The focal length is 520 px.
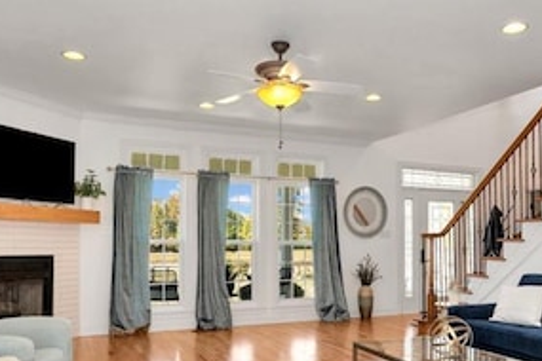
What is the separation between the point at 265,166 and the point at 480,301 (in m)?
3.37

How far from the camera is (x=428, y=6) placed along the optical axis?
340cm

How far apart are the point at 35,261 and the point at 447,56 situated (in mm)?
4560

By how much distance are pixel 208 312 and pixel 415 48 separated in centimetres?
408

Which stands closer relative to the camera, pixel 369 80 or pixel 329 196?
pixel 369 80

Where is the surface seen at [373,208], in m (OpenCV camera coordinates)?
(1.56, 0.44, 7.70)

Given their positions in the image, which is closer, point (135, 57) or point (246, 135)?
point (135, 57)

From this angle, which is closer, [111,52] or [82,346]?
[111,52]

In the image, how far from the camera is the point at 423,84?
4.98 meters

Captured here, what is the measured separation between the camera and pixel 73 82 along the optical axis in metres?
5.18

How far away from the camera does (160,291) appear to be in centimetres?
661

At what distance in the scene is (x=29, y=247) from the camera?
557cm

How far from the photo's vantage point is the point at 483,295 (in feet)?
16.8

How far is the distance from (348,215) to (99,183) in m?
3.41

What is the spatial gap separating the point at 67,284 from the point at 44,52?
8.85 feet

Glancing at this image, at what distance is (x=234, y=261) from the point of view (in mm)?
6996

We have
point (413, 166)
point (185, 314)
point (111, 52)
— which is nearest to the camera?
point (111, 52)

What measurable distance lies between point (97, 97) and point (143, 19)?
7.15 ft

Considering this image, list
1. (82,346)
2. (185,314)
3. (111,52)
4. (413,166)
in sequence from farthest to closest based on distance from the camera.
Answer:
(413,166) > (185,314) > (82,346) > (111,52)

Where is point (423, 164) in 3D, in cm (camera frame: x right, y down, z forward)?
(242, -22, 812)

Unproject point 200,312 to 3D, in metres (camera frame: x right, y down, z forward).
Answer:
(-0.87, 1.69, 6.49)

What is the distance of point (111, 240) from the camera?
637 cm

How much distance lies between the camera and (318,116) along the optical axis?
6.23m
